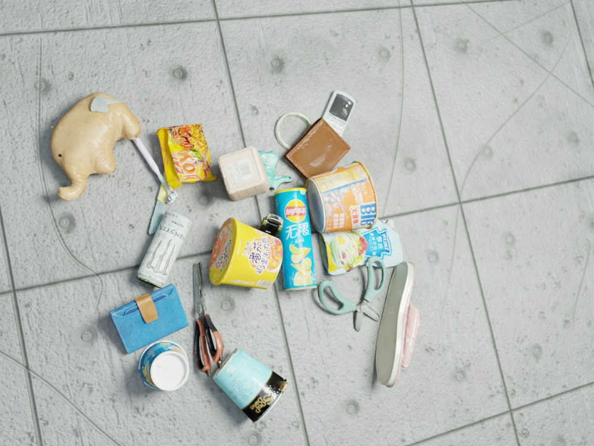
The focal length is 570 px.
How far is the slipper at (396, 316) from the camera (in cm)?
121.9
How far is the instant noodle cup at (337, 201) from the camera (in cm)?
119.8
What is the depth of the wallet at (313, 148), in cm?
124.3
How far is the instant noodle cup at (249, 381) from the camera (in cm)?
111.4
